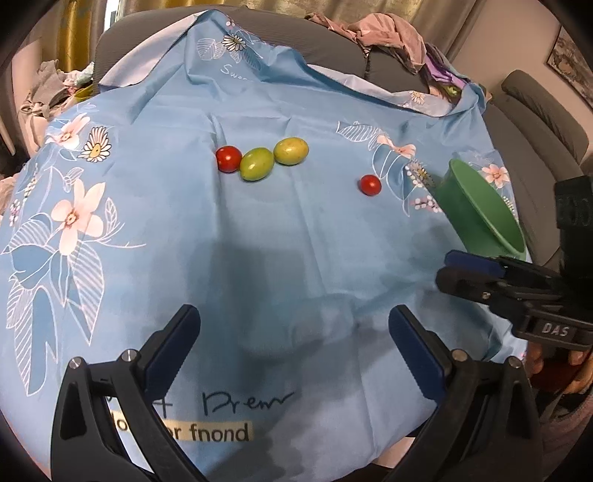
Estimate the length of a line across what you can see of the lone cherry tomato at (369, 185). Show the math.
True size ~ 3.0 cm
Endpoints: (363, 175), (376, 195)
Size in pixels = sqrt((376 - 363)**2 + (195 - 175)**2) = 24 px
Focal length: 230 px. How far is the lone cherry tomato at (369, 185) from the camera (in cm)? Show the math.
Depth = focal length * true size / size in pixels = 230 * 3.0 / 24 = 28.8 cm
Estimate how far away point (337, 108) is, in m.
0.437
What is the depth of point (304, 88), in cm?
47.2
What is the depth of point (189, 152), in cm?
20.2
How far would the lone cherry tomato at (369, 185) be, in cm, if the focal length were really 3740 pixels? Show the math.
Depth = focal length * true size / size in pixels = 3740 * 3.0 / 24 = 467.5 cm
